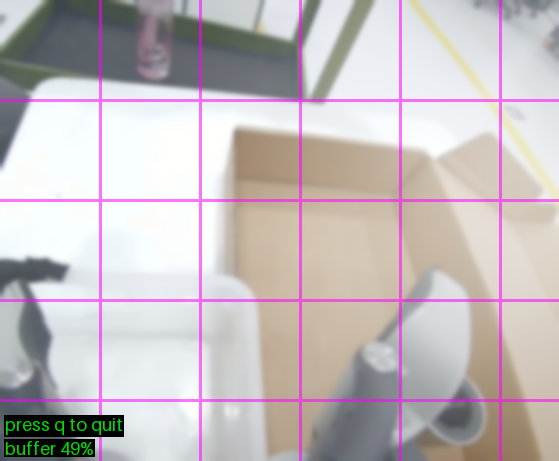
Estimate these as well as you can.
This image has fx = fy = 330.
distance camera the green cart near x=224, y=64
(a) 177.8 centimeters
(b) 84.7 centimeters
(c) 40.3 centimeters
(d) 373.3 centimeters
b
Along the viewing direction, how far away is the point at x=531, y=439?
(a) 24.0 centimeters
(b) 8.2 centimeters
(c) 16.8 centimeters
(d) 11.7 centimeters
a
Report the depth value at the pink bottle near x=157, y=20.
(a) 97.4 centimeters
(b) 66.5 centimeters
b
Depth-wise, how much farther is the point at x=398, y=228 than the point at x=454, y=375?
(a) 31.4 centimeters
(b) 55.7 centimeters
a
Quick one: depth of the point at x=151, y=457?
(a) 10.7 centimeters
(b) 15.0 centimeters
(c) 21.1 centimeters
c
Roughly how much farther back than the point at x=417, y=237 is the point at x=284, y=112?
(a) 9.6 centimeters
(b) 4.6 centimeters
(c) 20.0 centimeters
a
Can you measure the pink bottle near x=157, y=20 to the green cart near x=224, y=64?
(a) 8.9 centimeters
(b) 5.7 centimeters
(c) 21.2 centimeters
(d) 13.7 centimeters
c
